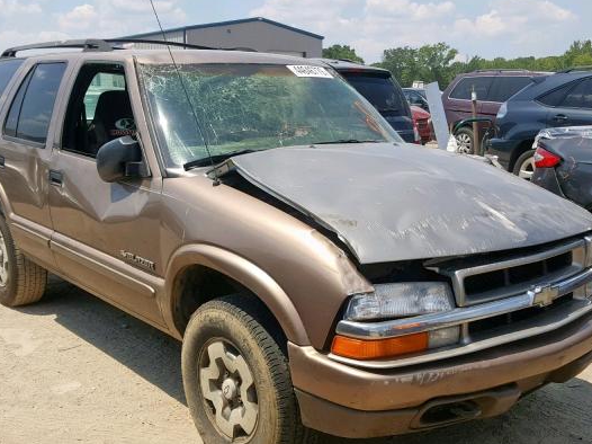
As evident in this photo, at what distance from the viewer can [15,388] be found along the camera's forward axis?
13.1 ft

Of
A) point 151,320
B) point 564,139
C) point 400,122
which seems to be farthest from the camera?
point 400,122

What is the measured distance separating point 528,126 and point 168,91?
6.62 m

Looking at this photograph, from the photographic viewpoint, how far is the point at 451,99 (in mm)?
13915

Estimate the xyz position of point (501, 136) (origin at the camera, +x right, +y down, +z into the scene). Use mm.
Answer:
(2873, -1187, 9441)

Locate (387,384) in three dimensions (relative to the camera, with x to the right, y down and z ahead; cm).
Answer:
(33, 59, 243)

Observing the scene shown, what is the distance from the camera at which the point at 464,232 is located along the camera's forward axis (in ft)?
8.82

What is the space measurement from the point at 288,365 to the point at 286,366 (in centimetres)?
2

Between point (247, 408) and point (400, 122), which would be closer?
point (247, 408)

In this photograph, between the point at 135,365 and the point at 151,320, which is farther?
the point at 135,365

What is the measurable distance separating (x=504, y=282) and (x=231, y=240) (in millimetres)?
1156

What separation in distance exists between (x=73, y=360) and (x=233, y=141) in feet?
6.32

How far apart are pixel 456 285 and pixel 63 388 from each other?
257cm

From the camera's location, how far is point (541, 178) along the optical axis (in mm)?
5717

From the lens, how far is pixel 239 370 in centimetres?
293

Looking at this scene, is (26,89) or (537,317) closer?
(537,317)

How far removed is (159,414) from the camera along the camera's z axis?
366cm

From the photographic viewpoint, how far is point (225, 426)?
3062 millimetres

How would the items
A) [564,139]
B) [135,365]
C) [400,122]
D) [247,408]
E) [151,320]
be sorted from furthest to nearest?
1. [400,122]
2. [564,139]
3. [135,365]
4. [151,320]
5. [247,408]

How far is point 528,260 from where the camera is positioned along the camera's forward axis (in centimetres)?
272

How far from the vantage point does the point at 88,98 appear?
4565 millimetres

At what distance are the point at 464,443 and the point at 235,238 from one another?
5.17ft

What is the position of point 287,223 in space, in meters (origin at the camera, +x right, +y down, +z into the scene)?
(-0.03, 0.01, 2.76)
